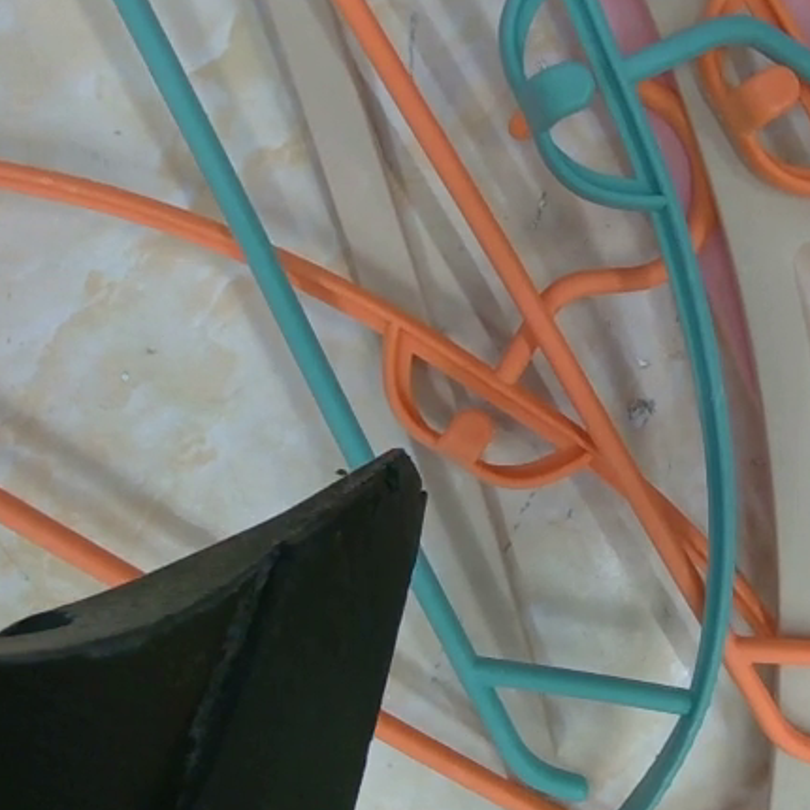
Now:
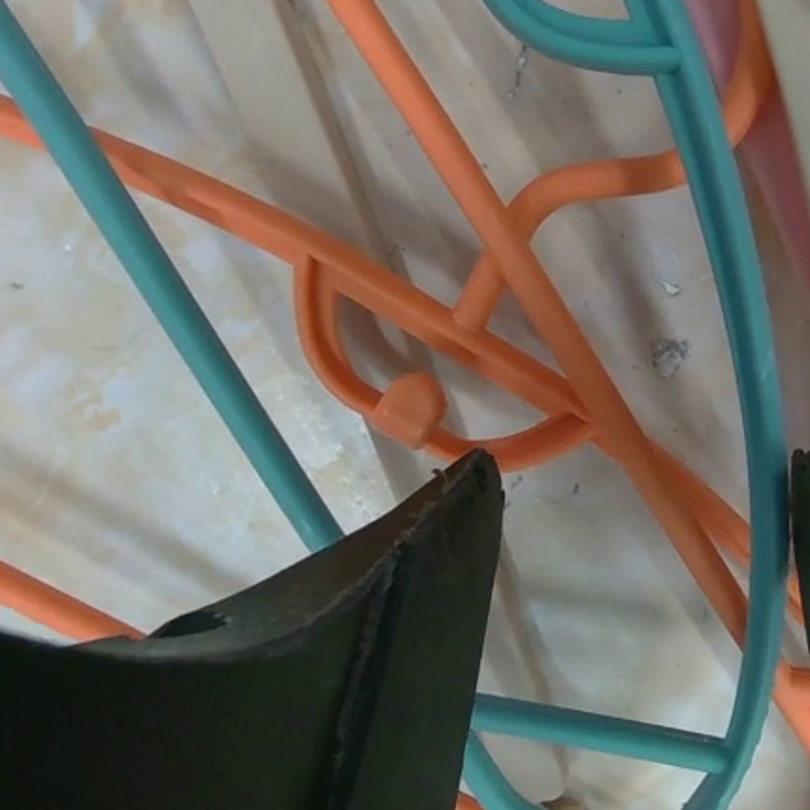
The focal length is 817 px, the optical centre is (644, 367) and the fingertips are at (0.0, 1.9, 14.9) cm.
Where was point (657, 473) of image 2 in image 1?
[641, 485]
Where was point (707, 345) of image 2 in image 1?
[668, 403]
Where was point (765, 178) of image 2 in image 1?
[710, 284]
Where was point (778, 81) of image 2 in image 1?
[720, 221]
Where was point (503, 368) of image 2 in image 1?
[533, 411]
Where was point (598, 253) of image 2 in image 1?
[590, 336]
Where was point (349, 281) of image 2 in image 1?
[425, 346]
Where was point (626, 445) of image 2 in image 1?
[623, 471]
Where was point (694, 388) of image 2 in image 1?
[658, 436]
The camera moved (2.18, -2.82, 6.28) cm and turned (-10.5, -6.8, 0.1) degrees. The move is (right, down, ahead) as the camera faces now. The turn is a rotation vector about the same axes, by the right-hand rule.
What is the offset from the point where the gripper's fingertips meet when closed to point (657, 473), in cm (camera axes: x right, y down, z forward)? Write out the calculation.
Match in image 1: (641, 485)
Lens distortion: small
Without the rotation = (641, 485) rotated by (10.5, 6.8, -0.1) degrees = (738, 334)
Shift in y = 334 - 473 = -139 px
Pixels from centre = 334 - 367 = -33 px
Depth = (focal length * move down - pixels from centre * move ahead) / shift = (817 * (-2.82) - (-33) * 6.28) / (-139) = (-2303.94 - (-207.24)) / (-139) = -2096.7 / (-139) = 15.1 cm
Right of the camera = (x - centre x) * depth / focal length = (657 - 644) * 15.1 / 817 = 0.2 cm
Down from the camera = (y - centre y) * depth / focal length = (473 - 367) * 15.1 / 817 = 2.0 cm
Offset = (right, down, depth) - fingertips = (0.2, 2.0, 15.1) - (0.0, 1.9, 14.9) = (0.2, 0.1, 0.2) cm
Is that point where the fingertips would close? yes
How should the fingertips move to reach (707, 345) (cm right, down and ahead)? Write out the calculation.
Match in image 1: (668, 403)
Lens distortion: small
Without the rotation = (668, 403) rotated by (10.5, 6.8, -0.1) degrees = (767, 252)
Shift in y = 252 - 345 = -93 px
Pixels from centre = 252 - 367 = -115 px
Depth = (focal length * move down - pixels from centre * move ahead) / shift = (817 * (-2.82) - (-115) * 6.28) / (-93) = (-2303.94 - (-722.2)) / (-93) = -1581.74 / (-93) = 17.0 cm
Right of the camera = (x - centre x) * depth / focal length = (707 - 644) * 17.0 / 817 = 1.3 cm
Down from the camera = (y - centre y) * depth / focal length = (345 - 367) * 17.0 / 817 = -0.5 cm
Offset = (right, down, depth) - fingertips = (1.3, -0.5, 17.0) - (0.0, 1.9, 14.9) = (1.3, -2.4, 2.1) cm
Is that point where the fingertips would close? no
